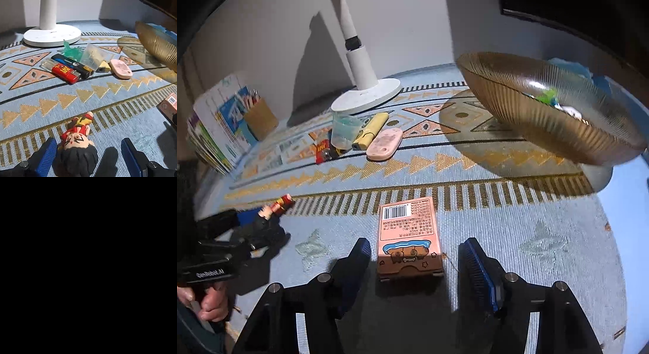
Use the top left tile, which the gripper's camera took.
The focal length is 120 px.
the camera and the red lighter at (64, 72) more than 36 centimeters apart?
No.
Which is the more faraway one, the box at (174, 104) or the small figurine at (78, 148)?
The box.
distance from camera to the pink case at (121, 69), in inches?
8.6 inches.
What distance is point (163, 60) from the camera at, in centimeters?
26.7 centimeters.
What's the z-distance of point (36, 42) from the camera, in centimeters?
24.9 centimeters.
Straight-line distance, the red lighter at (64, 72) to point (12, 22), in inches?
12.0 inches.
